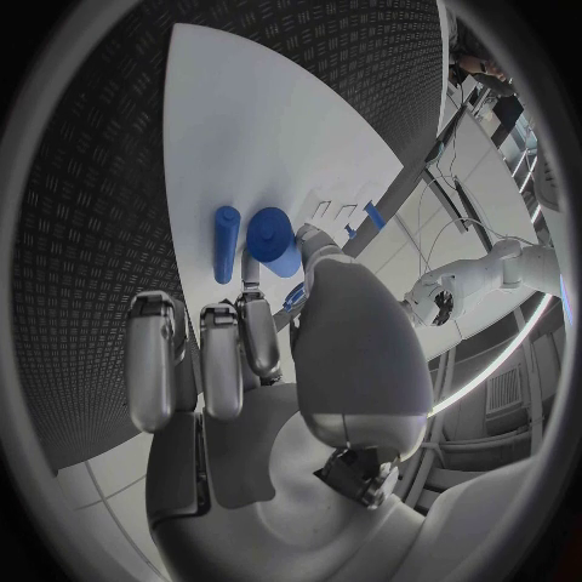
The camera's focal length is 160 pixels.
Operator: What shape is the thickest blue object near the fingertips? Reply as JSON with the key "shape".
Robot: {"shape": "cylinder"}
Operator: At what distance from the camera does the spot at pixel (x=340, y=171) appear? Answer in mm. Leave out the unit.
Robot: 133
Operator: The spot at pixel (x=313, y=212) from the long blue peg near (x=227, y=243), distance? Answer in mm. Leave out the unit.
Robot: 83
Operator: What is the depth value of the long blue peg near (x=227, y=243)? Answer in mm. Leave out the unit.
Robot: 86
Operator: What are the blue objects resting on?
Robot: A white table
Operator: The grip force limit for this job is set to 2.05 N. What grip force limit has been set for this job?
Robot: The grip force limit is set to 2.05 N.
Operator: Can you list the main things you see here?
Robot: Robot hand, blue pieces, white table, another robot arm, cables
Operator: If you stretched a string from the spot at pixel (x=204, y=182) straight to the spot at pixel (x=297, y=123), how long would it be? Answer in mm. Leave out the unit.
Robot: 57
